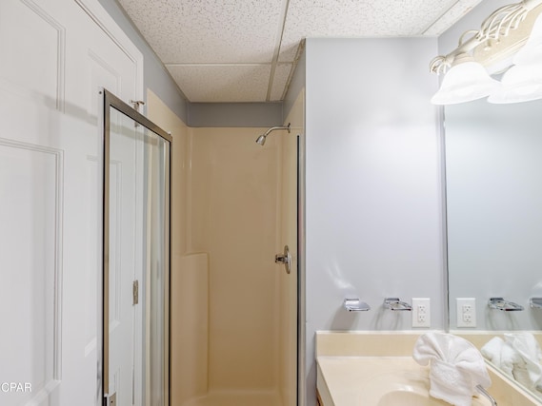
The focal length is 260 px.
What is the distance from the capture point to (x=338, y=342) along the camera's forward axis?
117 centimetres

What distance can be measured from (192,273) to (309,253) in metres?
1.10

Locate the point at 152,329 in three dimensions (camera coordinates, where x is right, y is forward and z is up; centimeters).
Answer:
(-48, 106, -51)

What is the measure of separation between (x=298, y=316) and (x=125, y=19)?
1538 millimetres

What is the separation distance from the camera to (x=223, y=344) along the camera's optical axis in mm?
2092

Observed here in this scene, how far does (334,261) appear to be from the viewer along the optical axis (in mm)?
1206

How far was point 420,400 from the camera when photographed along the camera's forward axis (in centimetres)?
94

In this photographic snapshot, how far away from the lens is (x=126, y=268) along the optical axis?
2.75 feet

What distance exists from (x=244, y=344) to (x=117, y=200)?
1.77 meters

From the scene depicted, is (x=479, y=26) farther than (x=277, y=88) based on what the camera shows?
No

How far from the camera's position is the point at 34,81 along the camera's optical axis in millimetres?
644

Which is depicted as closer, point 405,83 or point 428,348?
point 428,348

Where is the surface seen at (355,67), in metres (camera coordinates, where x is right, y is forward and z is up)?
(0.39, 1.22, 0.63)

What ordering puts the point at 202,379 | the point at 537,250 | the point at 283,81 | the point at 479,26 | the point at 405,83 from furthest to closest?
the point at 202,379
the point at 283,81
the point at 405,83
the point at 479,26
the point at 537,250

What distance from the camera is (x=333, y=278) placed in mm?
1202

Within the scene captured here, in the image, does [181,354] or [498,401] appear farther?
[181,354]

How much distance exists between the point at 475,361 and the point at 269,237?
144 centimetres

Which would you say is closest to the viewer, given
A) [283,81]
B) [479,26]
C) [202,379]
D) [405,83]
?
[479,26]

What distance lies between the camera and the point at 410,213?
122cm

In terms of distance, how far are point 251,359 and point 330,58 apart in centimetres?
216

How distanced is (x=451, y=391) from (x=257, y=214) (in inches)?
60.2

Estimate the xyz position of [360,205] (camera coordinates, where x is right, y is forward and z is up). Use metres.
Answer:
(0.41, 1.22, -0.01)

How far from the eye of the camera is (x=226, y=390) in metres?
2.06
